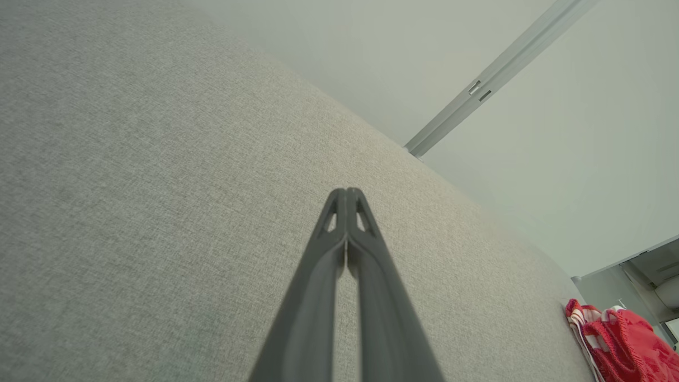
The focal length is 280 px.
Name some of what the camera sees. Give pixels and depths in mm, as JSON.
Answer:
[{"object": "garment", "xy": [623, 353], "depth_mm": 365}]

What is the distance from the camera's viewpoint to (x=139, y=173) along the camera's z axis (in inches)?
6.95

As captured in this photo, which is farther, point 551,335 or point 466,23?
point 466,23

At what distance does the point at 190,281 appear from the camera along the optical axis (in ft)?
0.53

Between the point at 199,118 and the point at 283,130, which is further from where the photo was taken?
the point at 283,130

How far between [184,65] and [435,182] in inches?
15.14

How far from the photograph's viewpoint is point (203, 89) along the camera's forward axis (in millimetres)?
256

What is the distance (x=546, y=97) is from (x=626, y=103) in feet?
0.71

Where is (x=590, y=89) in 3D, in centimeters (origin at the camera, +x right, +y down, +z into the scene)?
(63.8, -25.8, 66.0)

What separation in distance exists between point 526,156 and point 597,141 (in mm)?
190

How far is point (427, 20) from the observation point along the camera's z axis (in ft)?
1.95

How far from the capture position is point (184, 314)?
15.1cm

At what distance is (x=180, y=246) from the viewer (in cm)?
16.7

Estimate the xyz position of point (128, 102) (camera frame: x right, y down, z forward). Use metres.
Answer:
(-0.163, -0.069, 0.202)

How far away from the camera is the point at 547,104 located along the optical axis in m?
0.70

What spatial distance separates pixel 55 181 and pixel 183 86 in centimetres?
13.4

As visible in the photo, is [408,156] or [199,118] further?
[408,156]

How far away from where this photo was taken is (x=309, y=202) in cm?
24.8
